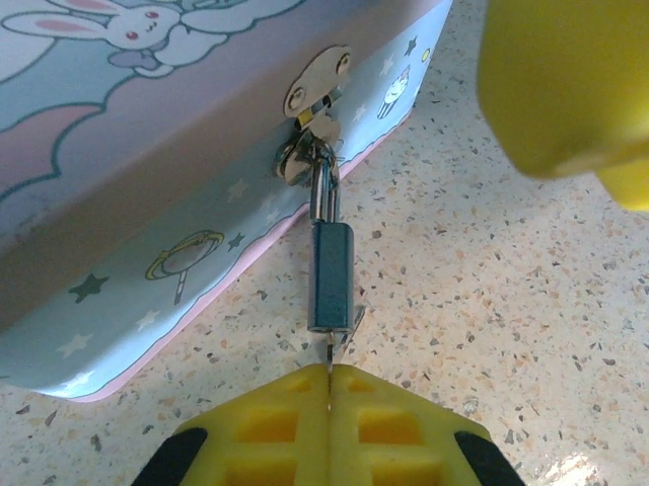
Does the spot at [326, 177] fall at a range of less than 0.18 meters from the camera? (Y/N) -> Y
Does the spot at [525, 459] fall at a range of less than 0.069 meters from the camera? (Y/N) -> N
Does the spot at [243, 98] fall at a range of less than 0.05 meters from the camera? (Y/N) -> N
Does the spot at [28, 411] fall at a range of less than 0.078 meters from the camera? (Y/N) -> N
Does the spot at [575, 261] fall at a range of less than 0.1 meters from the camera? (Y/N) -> N
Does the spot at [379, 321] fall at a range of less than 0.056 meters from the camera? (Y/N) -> N
